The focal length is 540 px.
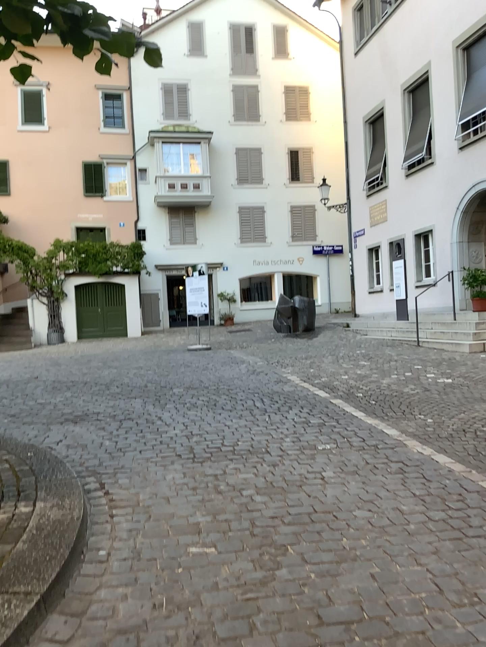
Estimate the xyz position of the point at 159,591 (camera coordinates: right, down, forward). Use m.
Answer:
(-0.37, 1.23, 2.40)

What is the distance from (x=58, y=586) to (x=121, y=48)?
2949 mm

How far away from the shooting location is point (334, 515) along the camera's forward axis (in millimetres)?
3254

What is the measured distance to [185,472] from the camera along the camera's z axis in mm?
4016

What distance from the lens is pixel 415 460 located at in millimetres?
4340

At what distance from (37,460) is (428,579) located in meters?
2.83

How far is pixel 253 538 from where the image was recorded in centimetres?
293

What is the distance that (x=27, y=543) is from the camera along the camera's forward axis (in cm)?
265

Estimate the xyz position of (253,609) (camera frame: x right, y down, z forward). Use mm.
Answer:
(48, 1248, 2291)

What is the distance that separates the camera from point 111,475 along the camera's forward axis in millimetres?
3945

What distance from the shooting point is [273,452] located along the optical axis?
452 cm

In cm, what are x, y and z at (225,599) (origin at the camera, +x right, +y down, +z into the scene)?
(-7, 124, 236)

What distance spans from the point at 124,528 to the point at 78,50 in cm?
271

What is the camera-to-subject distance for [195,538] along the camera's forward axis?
292 centimetres

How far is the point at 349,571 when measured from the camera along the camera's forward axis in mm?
2602
